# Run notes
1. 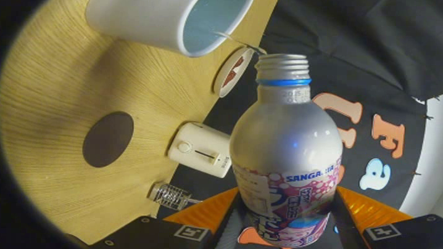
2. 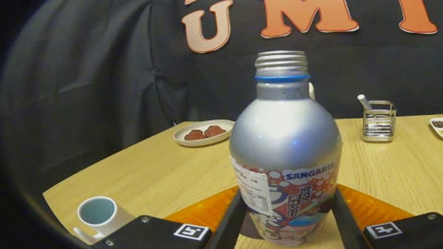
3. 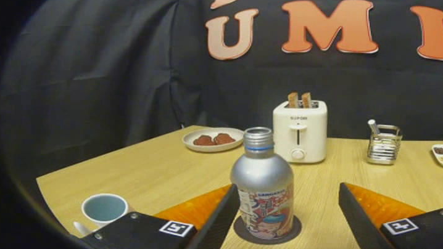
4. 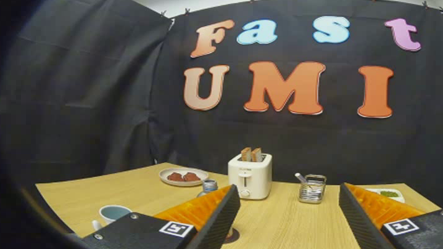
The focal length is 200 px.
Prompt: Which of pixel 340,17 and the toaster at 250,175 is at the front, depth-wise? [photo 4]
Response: Between pixel 340,17 and the toaster at 250,175, the lens is nearest to the toaster at 250,175.

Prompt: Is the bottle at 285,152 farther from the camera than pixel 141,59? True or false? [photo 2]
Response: false

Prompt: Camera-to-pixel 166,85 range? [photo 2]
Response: The camera sees pixel 166,85 at a depth of 0.97 m.

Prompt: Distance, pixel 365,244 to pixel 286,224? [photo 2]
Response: The estimated distance from pixel 286,224 to pixel 365,244 is 0.06 m.

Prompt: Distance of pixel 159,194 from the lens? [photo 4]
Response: The depth of pixel 159,194 is 0.65 m.

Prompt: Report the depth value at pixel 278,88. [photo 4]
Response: From the lens, pixel 278,88 is about 0.87 m away.

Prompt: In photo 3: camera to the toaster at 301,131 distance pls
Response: The distance from the camera to the toaster at 301,131 is 0.45 m.

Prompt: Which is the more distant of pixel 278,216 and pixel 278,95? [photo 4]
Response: Of pixel 278,216 and pixel 278,95, the more remote from the camera is pixel 278,95.

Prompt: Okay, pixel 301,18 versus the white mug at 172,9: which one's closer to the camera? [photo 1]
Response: Between pixel 301,18 and the white mug at 172,9, the one closer to the camera is the white mug at 172,9.

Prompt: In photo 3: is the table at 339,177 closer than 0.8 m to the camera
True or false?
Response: true

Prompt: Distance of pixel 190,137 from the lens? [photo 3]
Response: Looking through the camera, pixel 190,137 is about 0.71 m away.

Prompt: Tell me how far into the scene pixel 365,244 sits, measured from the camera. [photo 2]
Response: The distance from the camera to pixel 365,244 is 0.06 m.

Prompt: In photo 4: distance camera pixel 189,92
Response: The z-distance from the camera to pixel 189,92 is 1.10 m.

